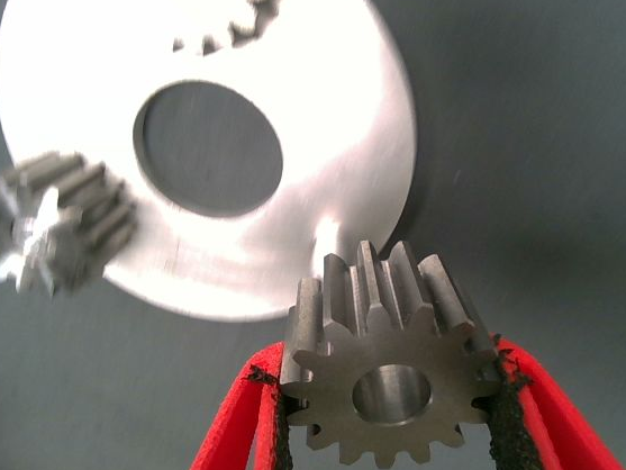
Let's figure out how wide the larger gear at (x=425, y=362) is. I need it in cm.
3.9 cm

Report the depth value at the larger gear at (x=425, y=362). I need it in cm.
7.8 cm

